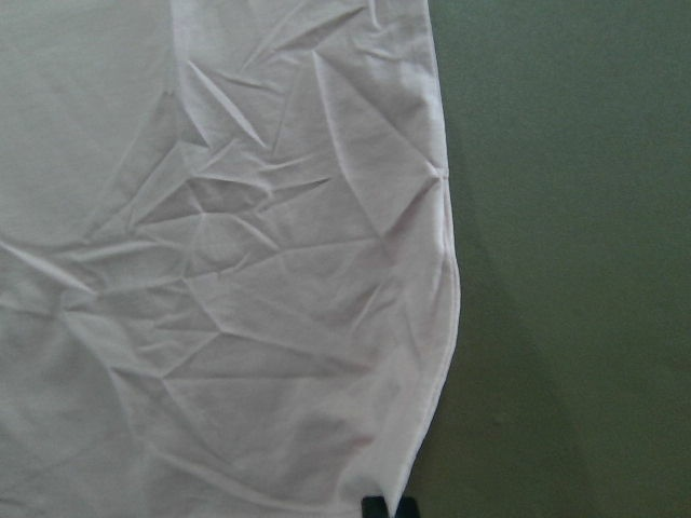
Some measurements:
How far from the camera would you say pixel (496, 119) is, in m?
Roughly 0.200 m.
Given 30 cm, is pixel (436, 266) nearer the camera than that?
yes
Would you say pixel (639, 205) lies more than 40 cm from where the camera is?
no
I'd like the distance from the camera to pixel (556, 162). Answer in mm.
196 mm.
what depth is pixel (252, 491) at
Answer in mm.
Its depth is about 199 mm.
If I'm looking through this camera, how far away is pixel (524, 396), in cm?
That's 18.9 cm.
